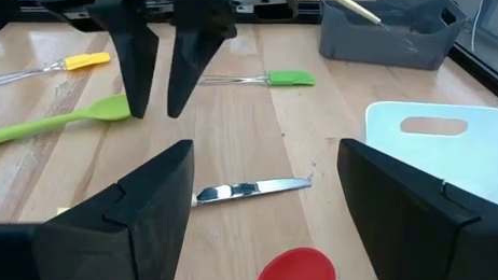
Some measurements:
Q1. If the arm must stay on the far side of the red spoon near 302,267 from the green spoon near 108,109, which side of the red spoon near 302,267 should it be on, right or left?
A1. right

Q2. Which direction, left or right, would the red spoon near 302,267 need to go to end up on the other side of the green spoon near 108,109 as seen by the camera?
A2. left

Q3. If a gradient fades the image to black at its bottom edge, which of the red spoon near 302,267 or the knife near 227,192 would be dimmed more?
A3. the red spoon

